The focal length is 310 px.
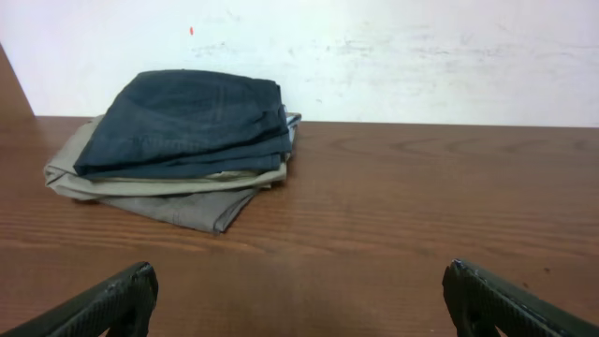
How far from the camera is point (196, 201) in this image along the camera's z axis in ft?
1.151

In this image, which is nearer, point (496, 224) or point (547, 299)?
point (547, 299)

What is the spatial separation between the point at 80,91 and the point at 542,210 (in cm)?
78.5

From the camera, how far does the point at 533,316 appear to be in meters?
0.062

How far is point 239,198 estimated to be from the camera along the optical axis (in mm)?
362

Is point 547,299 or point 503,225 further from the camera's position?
point 503,225

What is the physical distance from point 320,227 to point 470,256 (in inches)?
6.33

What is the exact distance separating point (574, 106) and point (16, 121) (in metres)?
1.074

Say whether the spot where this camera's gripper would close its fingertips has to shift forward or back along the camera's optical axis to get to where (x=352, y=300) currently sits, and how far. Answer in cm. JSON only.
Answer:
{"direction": "forward", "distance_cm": 17.6}

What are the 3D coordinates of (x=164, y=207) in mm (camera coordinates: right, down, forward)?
(-156, 44, 345)

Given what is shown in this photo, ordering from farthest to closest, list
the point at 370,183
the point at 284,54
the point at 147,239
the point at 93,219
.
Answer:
the point at 284,54
the point at 370,183
the point at 93,219
the point at 147,239

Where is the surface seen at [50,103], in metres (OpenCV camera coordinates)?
(-0.496, -0.129, 0.592)

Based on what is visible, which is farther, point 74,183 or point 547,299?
point 74,183

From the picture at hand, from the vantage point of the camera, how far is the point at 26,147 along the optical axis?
497 millimetres

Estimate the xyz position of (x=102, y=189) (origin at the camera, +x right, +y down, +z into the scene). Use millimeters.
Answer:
(-231, 24, 351)

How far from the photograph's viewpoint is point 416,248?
1.067 ft

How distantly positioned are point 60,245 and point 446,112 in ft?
2.065

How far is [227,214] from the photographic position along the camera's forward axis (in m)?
0.341

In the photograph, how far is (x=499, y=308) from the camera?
7.1 cm

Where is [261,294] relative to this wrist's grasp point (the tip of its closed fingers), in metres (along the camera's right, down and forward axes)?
(-0.035, 0.080, 0.180)

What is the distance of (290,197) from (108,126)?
0.243 metres

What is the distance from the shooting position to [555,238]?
0.342 meters

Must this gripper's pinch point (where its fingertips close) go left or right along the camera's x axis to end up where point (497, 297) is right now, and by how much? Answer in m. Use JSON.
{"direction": "right", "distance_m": 0.048}

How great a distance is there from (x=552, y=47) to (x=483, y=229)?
0.397 meters

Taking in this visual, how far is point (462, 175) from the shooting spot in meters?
0.449

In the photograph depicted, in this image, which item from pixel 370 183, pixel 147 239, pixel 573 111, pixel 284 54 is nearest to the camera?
pixel 147 239

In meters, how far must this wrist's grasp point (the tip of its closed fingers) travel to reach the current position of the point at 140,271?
0.046
